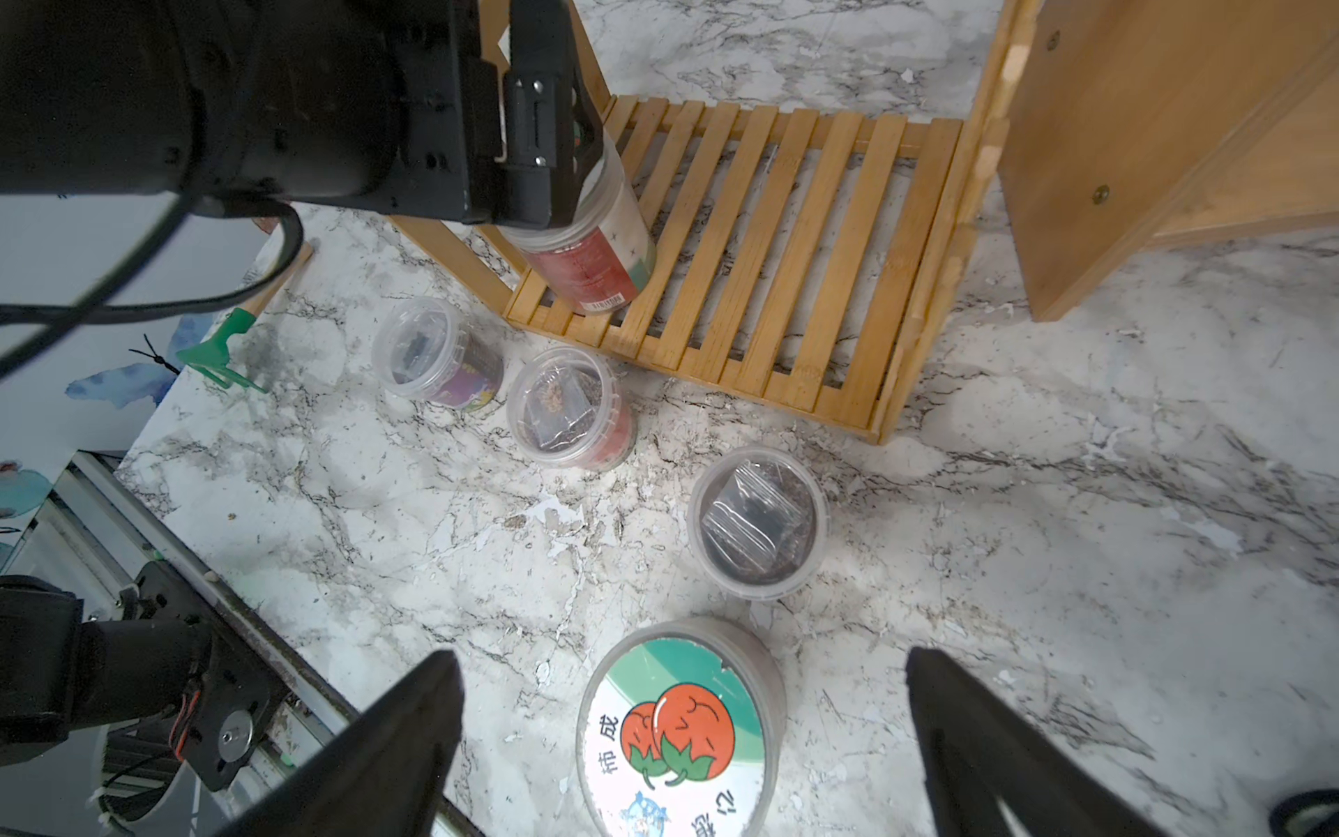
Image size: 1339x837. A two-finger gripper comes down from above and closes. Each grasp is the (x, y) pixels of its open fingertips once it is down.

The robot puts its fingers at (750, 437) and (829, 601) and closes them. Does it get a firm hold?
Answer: Yes

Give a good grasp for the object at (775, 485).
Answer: [[683, 539], [845, 531]]

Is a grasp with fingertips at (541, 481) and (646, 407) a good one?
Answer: Yes

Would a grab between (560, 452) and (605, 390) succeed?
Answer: No

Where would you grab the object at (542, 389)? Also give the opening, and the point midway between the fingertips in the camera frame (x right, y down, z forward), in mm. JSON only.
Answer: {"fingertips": [[542, 482], [622, 361]], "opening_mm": 89, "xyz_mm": [-58, 3, 304]}

